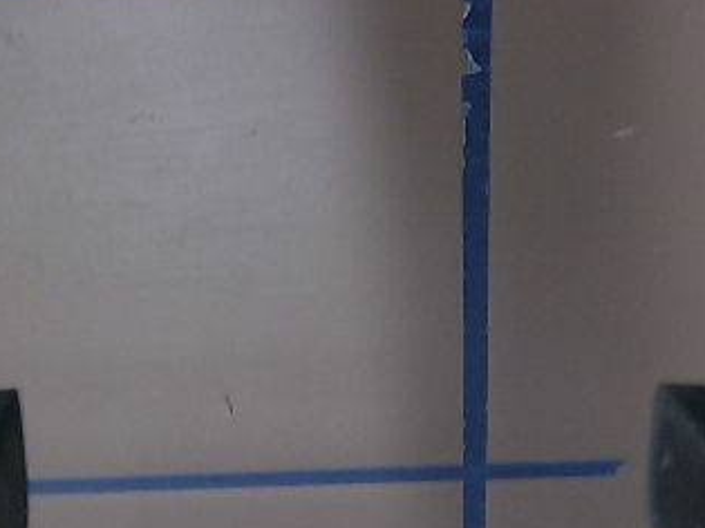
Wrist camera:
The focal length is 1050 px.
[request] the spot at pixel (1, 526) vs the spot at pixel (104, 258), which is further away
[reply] The spot at pixel (104, 258).
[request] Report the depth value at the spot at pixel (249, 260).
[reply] Approx. 15.8 inches.
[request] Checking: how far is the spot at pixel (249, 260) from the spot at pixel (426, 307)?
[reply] Approx. 2.8 inches.
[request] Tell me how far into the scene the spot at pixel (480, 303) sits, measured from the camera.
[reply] Approx. 16.4 inches.
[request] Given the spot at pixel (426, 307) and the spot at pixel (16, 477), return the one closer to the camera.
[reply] The spot at pixel (16, 477).
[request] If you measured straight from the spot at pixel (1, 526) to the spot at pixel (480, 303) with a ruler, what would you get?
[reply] Approx. 11.8 inches.
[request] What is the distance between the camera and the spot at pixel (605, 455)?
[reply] Approx. 18.2 inches.
